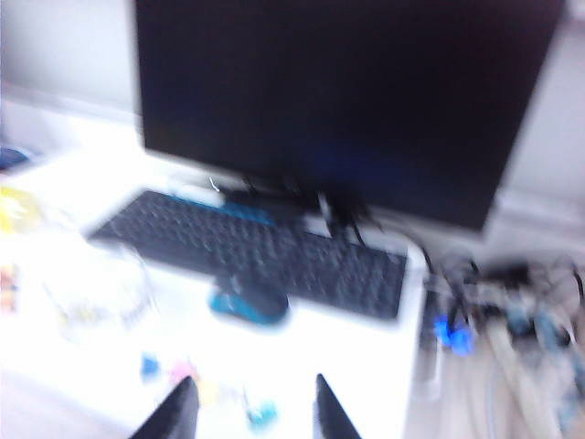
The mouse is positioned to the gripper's left.
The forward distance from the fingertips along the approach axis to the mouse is 292 millimeters.
